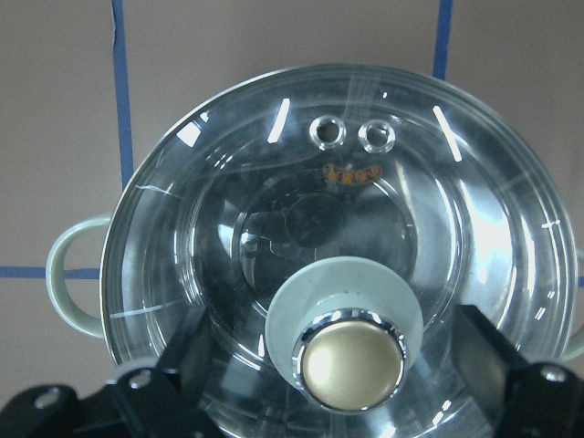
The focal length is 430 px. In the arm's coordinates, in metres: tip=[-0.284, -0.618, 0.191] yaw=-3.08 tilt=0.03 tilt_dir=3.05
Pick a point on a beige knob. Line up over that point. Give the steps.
Beige knob: at (353, 364)
Where the gripper would land: (330, 321)
Gap right in the image ~ 0.008 m
Gap up in the image ~ -0.014 m
Image right, in the arm's axes = (cos(yaw), sin(yaw)) = (cos(-3.08), sin(-3.08)) = (-0.998, -0.062)
Image up, in the arm's axes = (-sin(yaw), cos(yaw)) = (0.062, -0.998)
Move = gap right * image right + gap up * image up = 0.008 * (-0.998, -0.062) + (-0.014) * (0.062, -0.998) = (-0.009, 0.013) m
Goal = tip + move = (-0.284, -0.618) + (-0.009, 0.013) = (-0.293, -0.605) m
Length of the move = sqrt((-0.009)**2 + 0.013**2) = 0.016 m
Lined up to begin with (within 0.02 m)? 0.016 < 0.02, so yes
